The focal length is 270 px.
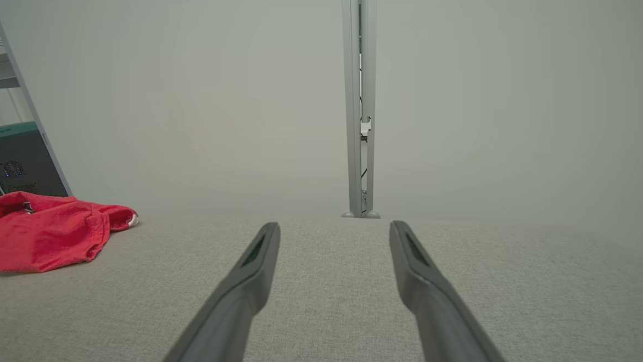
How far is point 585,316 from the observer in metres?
0.24

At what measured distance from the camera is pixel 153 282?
0.32 m

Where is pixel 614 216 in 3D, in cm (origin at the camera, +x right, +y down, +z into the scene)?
(74.1, 8.6, 62.9)

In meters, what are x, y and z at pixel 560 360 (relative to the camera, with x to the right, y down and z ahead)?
(0.198, 0.147, 0.197)

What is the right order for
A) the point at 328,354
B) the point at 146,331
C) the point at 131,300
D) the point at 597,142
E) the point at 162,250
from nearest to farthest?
the point at 328,354
the point at 146,331
the point at 131,300
the point at 162,250
the point at 597,142

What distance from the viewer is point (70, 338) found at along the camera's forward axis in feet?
0.80

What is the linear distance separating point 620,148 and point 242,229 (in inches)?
33.38

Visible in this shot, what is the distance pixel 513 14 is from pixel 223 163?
0.78 metres

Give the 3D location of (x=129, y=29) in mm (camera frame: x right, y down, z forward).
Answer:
(-489, -384, 723)

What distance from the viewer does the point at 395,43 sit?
0.63m

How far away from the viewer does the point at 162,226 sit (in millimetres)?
484

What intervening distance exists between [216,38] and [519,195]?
850mm

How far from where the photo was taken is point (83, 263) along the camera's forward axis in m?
0.37

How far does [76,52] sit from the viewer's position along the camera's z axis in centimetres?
77.0

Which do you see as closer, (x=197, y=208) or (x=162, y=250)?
(x=162, y=250)

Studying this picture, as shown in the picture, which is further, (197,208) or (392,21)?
(197,208)

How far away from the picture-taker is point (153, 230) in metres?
0.47

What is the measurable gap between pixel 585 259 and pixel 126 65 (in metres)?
1.05

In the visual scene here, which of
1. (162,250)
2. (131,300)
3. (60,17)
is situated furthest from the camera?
(60,17)

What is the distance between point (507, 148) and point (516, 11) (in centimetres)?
28.5

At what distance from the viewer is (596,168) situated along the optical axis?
60.8 centimetres

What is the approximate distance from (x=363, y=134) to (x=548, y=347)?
570mm

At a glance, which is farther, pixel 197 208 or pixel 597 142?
pixel 197 208
